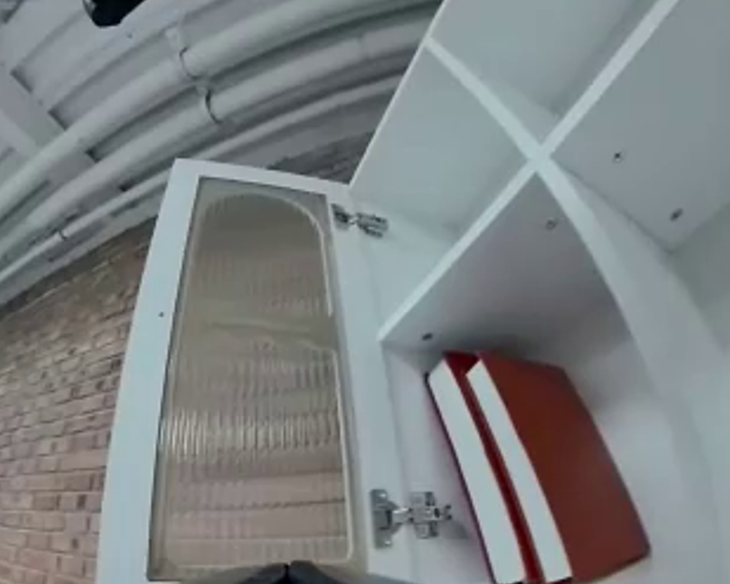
Prompt: What depth does the camera see the spot at (50, 204) at?
Response: 43.3 inches.

Prompt: How far does the camera sit from the spot at (112, 237)?
Response: Around 52.8 inches.

Prompt: How distant is the spot at (386, 379) from the spot at (244, 492)?
Response: About 8.5 inches, straight-line.

